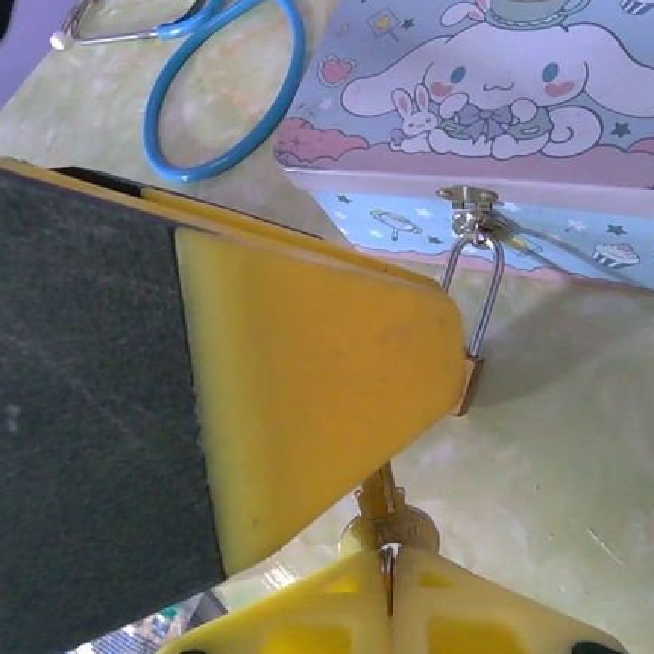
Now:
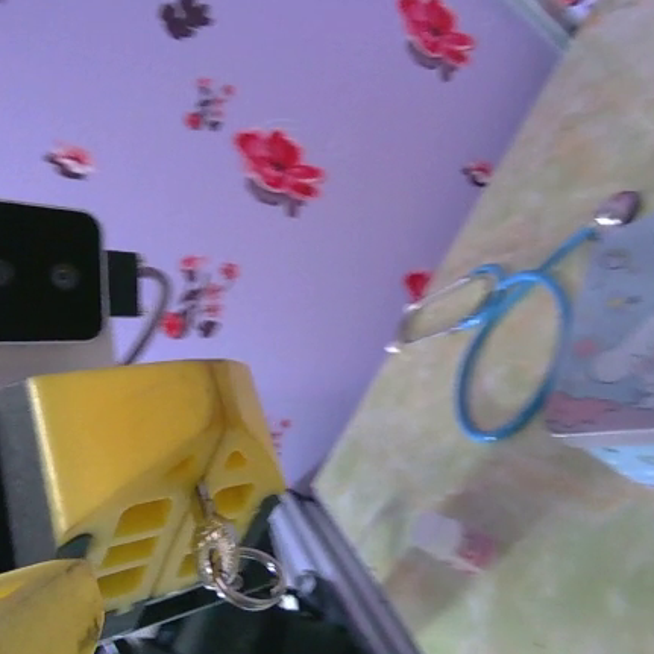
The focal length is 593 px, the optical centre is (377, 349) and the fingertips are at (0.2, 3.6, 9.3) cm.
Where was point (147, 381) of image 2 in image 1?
out of view
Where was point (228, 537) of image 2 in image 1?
out of view
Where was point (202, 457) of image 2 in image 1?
out of view
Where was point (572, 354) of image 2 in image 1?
[321, 78]
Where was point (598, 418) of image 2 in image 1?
[342, 155]
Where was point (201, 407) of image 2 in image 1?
out of view
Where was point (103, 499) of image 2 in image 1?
out of view
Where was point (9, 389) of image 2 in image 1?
out of view
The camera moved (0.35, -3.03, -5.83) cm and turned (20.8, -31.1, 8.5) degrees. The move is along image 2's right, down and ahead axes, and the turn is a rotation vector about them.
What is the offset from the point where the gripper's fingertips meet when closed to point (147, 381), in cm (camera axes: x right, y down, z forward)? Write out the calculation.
Match in image 1: out of view, so can't triangulate
Depth ~ 11.3 cm
Right of the camera = (x - centre x) * depth / focal length = (147 - 377) * 11.3 / 593 = -4.4 cm
Down from the camera = (y - centre y) * depth / focal length = (381 - 349) * 11.3 / 593 = 0.6 cm
Offset = (right, down, depth) - fingertips = (-4.4, 0.6, 11.3) - (0.2, 3.6, 9.3) = (-4.6, -3.0, 2.0) cm
Between the fingers? no
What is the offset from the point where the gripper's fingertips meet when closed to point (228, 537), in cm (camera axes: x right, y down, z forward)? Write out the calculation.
Match in image 1: out of view, so can't triangulate
Depth ~ 12.8 cm
Right of the camera = (x - centre x) * depth / focal length = (228 - 377) * 12.8 / 593 = -3.2 cm
Down from the camera = (y - centre y) * depth / focal length = (537 - 349) * 12.8 / 593 = 4.1 cm
Offset = (right, down, depth) - fingertips = (-3.2, 4.1, 12.8) - (0.2, 3.6, 9.3) = (-3.4, 0.5, 3.5) cm
Between the fingers? no
